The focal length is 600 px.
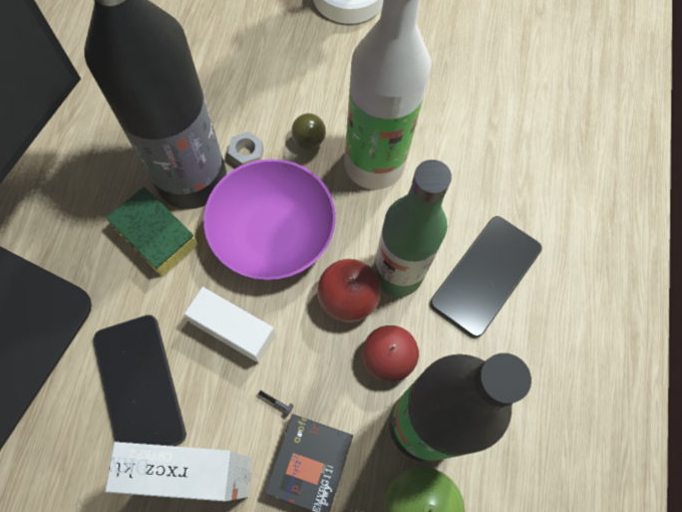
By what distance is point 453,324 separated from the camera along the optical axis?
0.68 meters

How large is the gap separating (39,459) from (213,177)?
35.3 centimetres

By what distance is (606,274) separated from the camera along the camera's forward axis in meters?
0.70

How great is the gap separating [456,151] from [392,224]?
0.818 feet

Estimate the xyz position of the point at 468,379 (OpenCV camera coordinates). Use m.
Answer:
(0.083, 0.080, 0.388)

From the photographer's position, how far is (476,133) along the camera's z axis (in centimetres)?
76.8

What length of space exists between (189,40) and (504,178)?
0.45m

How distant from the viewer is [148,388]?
63.3 centimetres

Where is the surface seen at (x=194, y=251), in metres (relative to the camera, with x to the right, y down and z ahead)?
(-0.173, -0.005, 0.699)

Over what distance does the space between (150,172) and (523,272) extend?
43.3cm

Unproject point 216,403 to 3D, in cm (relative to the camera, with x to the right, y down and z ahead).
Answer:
(-13.5, 15.8, 63.8)

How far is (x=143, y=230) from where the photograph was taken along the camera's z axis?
673 millimetres

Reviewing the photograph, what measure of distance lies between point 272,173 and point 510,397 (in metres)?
0.44

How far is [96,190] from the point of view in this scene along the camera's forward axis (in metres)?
0.72

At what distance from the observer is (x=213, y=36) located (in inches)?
31.91

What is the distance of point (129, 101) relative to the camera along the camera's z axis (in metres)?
0.52

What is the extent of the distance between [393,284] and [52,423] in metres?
0.39

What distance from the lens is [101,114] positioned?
0.76 metres
